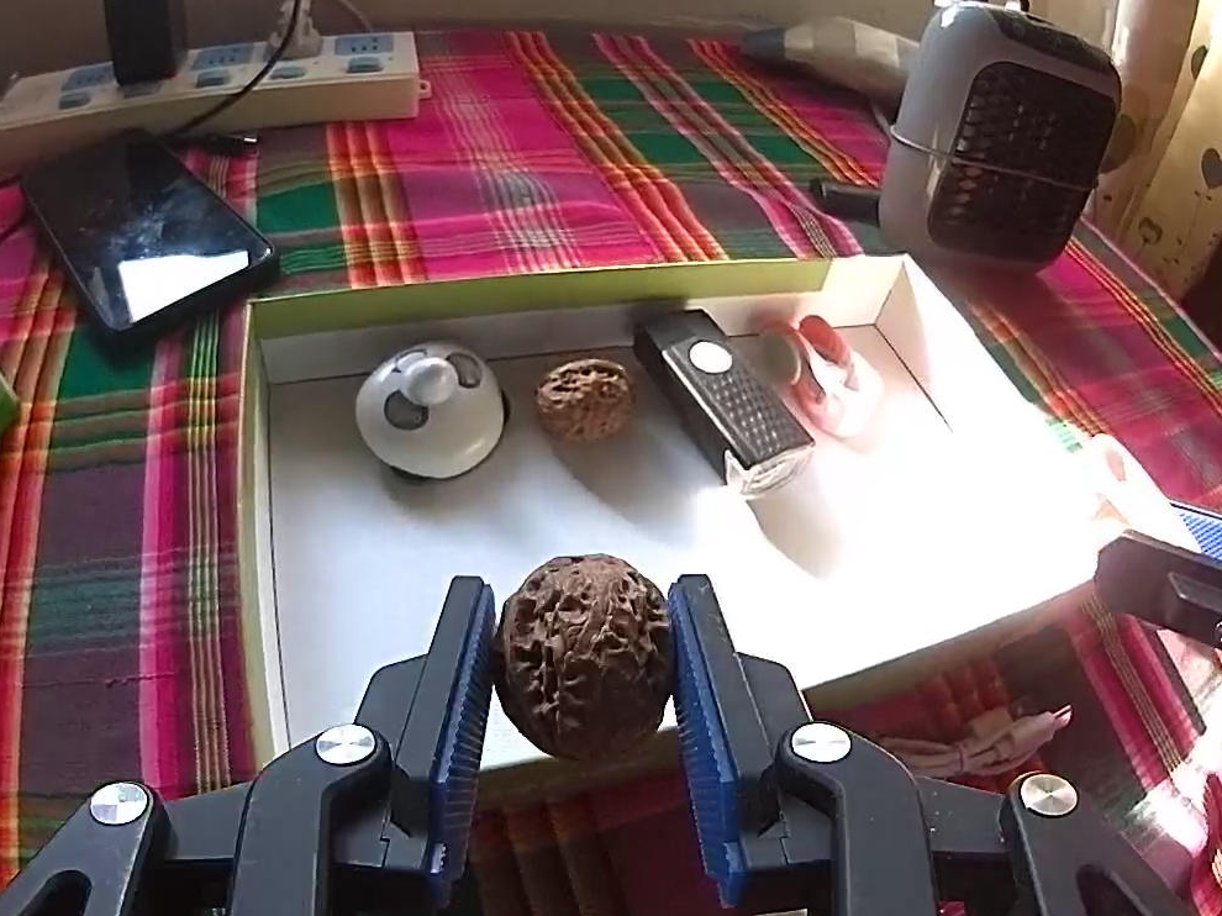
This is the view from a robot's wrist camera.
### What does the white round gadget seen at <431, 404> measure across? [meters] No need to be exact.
approx. 0.04 meters

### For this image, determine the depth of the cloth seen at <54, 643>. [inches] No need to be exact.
approx. 6 inches

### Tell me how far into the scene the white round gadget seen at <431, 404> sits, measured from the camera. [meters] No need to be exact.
approx. 0.21 meters

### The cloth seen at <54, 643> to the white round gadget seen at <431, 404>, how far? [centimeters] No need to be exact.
approx. 13 centimeters

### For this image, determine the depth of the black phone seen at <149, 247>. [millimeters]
approx. 262 millimeters

